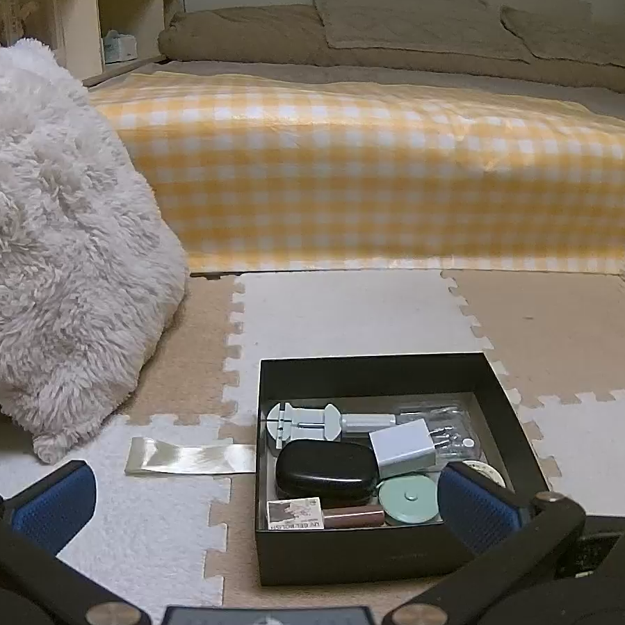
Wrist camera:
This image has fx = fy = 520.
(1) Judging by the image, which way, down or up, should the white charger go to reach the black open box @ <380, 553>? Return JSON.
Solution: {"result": "down"}
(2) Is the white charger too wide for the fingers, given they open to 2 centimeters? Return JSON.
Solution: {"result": true}
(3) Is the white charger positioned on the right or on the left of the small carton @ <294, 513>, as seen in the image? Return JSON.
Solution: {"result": "right"}
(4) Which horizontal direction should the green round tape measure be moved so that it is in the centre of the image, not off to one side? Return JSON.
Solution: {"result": "left"}
